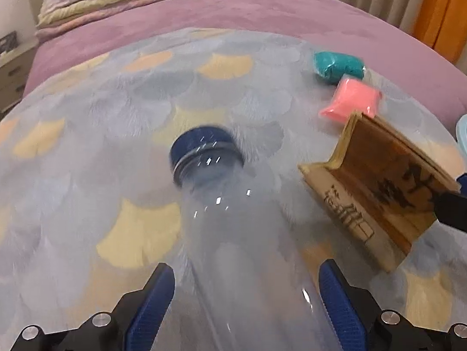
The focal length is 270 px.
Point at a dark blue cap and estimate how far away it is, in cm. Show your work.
Pixel: (203, 138)
Edge pixels: (170, 161), (232, 137)
Size in the image = sqrt((232 - 170)**2 + (161 - 137)**2) = 66 px
Physical size ~ 3.4 cm
Distance from the camera = focal length * physical size / size in the image = 270 * 3.4 / 66 = 13.9 cm
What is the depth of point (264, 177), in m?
0.174
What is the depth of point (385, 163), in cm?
13.9
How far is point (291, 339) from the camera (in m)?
0.121
